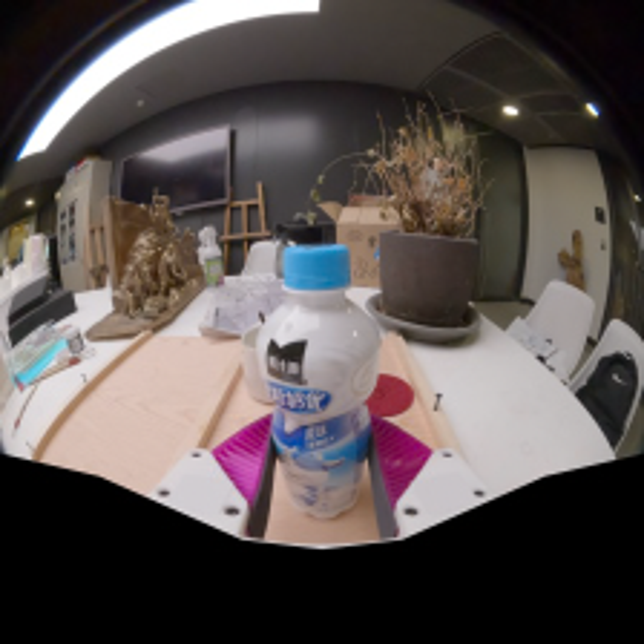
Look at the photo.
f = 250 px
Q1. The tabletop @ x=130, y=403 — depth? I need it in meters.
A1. In this image, the depth of the tabletop @ x=130, y=403 is roughly 0.274 m.

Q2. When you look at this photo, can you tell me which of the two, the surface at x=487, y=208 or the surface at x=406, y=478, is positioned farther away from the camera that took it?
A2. Checking the surface at x=487, y=208 against the surface at x=406, y=478, the farther from the camera turns out to be the surface at x=487, y=208.

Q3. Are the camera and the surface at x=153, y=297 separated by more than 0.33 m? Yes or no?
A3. yes

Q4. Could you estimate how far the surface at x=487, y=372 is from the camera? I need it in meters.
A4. Looking through the camera, the surface at x=487, y=372 is about 0.356 m away.

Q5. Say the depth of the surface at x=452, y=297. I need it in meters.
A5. Along the camera's viewing axis, the surface at x=452, y=297 is 0.438 m out.

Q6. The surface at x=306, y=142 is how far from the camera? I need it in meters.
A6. In camera coordinates, the surface at x=306, y=142 has a depth of 2.059 m.

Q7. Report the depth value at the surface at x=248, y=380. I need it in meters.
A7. The estimated depth of the surface at x=248, y=380 from the camera is 0.306 m.

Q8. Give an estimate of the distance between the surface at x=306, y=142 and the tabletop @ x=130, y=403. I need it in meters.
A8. Taking depth into account, the surface at x=306, y=142 and the tabletop @ x=130, y=403 are 2.625 m apart.

